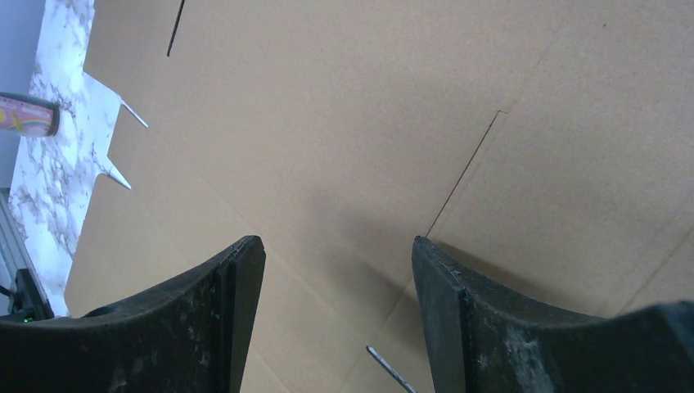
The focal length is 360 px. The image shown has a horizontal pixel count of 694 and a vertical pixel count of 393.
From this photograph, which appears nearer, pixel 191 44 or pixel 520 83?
pixel 520 83

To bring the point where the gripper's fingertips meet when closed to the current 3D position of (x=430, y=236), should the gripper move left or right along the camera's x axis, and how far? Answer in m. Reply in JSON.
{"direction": "right", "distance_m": 0.040}

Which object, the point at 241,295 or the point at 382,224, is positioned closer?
the point at 241,295

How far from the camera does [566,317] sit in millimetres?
65

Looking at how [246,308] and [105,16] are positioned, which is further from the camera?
[105,16]

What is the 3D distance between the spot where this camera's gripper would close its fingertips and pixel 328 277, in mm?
43

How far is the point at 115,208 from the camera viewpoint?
328 millimetres

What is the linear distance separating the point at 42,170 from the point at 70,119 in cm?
10.7

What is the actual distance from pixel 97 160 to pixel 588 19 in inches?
16.32

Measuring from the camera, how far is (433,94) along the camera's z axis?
15.6 cm

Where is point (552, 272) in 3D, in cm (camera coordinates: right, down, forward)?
(7.4, 2.7, 12.8)

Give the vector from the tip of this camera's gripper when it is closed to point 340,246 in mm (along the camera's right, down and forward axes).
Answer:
(1, 5, 33)

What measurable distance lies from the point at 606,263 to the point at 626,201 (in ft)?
0.072

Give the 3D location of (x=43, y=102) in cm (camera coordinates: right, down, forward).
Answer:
(-36.2, -11.4, 41.5)

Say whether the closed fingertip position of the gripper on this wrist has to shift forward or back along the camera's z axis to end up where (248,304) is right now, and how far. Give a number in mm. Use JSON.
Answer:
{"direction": "back", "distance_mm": 25}

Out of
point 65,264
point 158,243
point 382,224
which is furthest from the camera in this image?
point 65,264

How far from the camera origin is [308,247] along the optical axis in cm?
19.4

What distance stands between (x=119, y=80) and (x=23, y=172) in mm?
313

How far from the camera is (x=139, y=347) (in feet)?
0.202

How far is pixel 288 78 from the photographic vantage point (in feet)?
0.677

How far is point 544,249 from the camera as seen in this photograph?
13.0 centimetres

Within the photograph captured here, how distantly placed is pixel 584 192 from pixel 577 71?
4.3 centimetres

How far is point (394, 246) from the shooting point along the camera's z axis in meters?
0.165

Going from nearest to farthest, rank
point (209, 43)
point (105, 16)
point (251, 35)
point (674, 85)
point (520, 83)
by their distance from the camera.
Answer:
1. point (674, 85)
2. point (520, 83)
3. point (251, 35)
4. point (209, 43)
5. point (105, 16)

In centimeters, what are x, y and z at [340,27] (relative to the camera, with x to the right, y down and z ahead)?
(-0.5, -9.0, 18.6)

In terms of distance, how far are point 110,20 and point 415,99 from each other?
0.342 m

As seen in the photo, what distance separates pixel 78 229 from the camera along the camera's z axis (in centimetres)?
38.3
